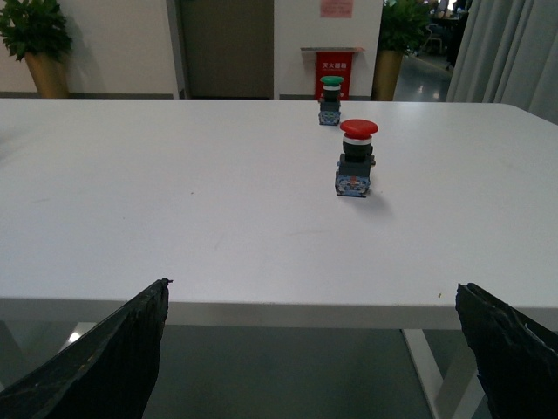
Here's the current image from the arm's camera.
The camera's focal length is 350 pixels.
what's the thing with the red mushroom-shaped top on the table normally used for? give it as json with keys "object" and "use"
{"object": "red push button", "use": "pressed by hand to stop or switch a machine or circuit"}

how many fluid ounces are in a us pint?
16 fluid ounces

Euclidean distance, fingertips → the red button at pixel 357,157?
It's 26.7 centimeters.

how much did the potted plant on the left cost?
i can't tell its price from the photo.

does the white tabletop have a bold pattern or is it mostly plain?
it's mostly plain white with just a few tiny dark specks.

